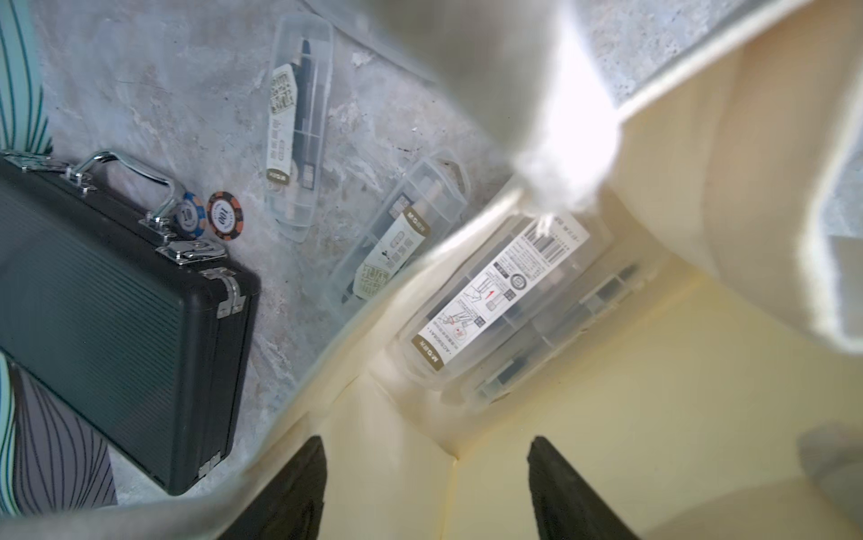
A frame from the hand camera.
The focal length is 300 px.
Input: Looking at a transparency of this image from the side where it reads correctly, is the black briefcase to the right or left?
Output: Left
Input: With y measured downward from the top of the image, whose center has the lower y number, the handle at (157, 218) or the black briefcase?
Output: The handle
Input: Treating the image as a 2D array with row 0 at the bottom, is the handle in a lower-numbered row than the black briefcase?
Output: No
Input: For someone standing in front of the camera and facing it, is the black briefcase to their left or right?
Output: Right
